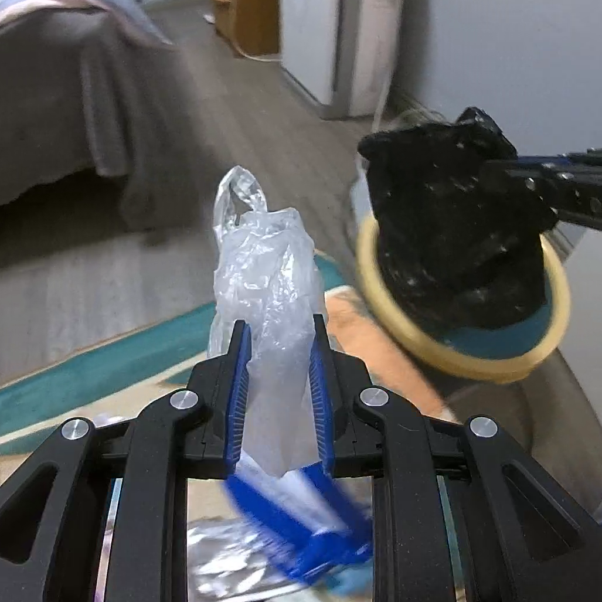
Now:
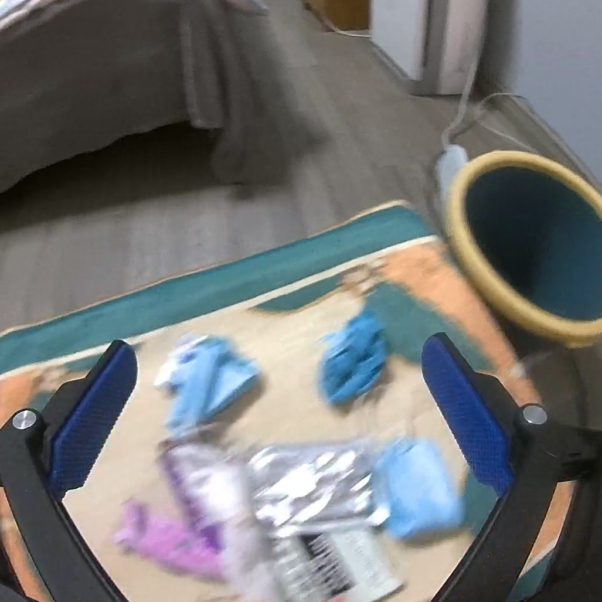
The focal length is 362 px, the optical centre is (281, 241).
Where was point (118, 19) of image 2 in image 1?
[20, 64]
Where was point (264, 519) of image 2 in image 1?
[207, 593]
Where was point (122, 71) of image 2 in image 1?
[25, 119]
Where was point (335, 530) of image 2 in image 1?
[277, 596]
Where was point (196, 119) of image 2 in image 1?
[100, 167]
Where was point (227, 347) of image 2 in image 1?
hidden
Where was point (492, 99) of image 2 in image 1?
[406, 117]
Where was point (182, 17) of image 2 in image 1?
[83, 59]
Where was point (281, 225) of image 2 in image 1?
[195, 271]
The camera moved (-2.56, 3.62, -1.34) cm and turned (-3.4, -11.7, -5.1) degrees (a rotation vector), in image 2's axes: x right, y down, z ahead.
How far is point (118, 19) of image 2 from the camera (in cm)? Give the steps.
Same point in image 1: (20, 64)
Lens distortion: too large to triangulate
Estimated depth ≈ 52.1 cm
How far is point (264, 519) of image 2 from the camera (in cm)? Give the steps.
Same point in image 1: (207, 593)
Lens distortion: too large to triangulate
Estimated depth ≈ 18.7 cm
